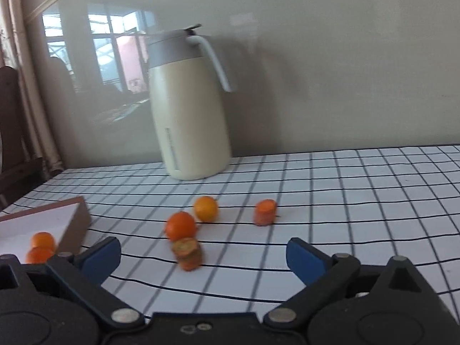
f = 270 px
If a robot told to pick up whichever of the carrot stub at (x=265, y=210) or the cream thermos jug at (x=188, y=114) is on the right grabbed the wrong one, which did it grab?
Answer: The cream thermos jug
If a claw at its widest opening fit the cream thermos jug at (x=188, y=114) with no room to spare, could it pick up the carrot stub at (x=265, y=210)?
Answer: Yes
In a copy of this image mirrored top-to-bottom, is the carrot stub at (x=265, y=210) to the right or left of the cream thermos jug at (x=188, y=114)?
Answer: Right
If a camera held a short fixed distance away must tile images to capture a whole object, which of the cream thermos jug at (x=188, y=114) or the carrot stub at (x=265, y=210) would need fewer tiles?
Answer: The carrot stub
